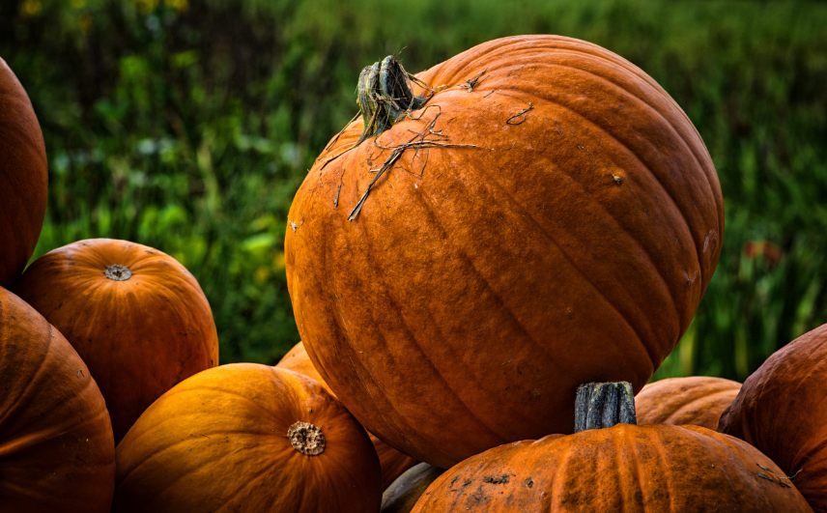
1. How broad is the pale orange pumpkin at (125, 318)? Measure in metres. Round it.
approx. 0.16 m
